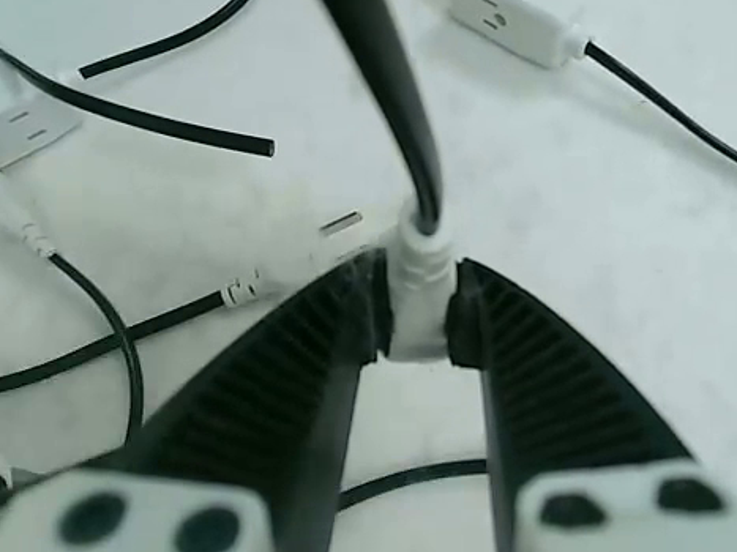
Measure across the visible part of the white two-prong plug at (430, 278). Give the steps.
Physical span ≈ 1.2 cm
Edge pixels: (388, 280), (457, 278)
Span in the image = √((457 - 388)² + (280 - 278)²) = 69 px
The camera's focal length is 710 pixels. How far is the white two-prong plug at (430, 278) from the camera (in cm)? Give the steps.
Depth = focal length · physical span / span in the image = 710 · 1.2 / 69 = 12.3 cm
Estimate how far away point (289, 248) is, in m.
0.24
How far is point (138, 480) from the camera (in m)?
0.08
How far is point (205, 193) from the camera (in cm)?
25.6
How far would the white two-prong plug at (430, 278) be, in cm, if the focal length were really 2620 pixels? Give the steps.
Depth = focal length · physical span / span in the image = 2620 · 1.2 / 69 = 45.6 cm
